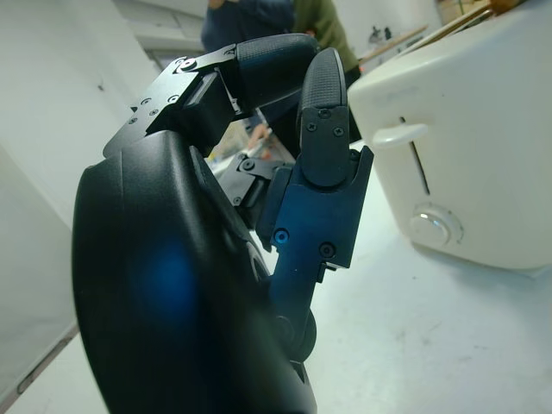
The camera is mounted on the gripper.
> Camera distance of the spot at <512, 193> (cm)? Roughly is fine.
It's roughly 16 cm from the lens.
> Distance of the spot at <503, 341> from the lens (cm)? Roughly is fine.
Depth: 16 cm.
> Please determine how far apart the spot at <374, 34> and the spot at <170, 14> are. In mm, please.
Best guess: 2484 mm.
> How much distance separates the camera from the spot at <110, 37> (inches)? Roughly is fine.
It's 88 in away.
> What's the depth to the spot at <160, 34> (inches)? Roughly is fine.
The depth is 113 in.
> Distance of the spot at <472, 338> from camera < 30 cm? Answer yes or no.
Yes.
